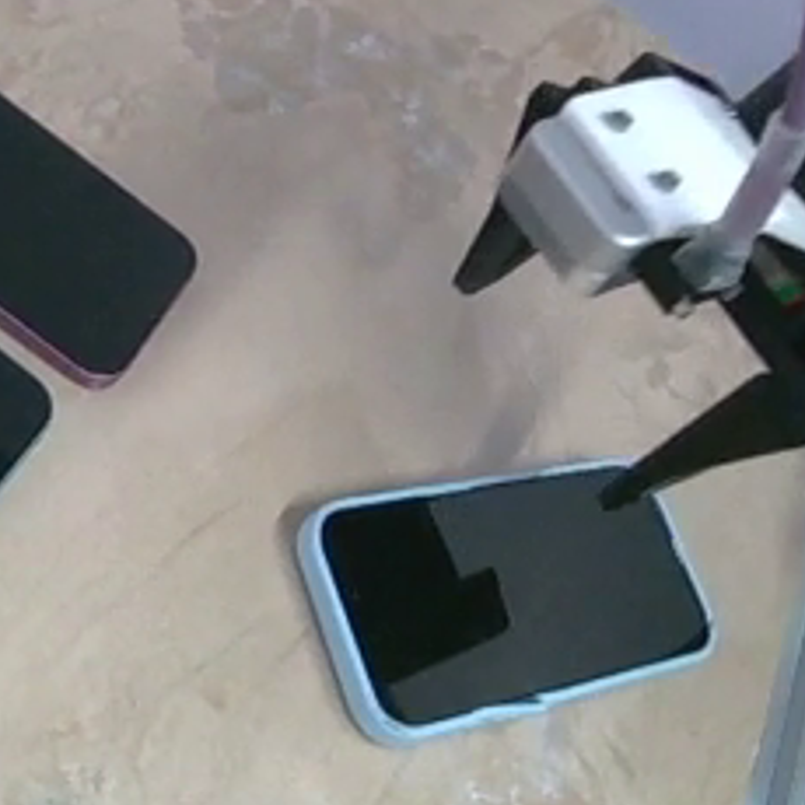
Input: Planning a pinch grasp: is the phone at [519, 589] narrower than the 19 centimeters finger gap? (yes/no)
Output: Yes
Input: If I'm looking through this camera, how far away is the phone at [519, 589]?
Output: The camera is 0.446 meters from the phone at [519, 589].
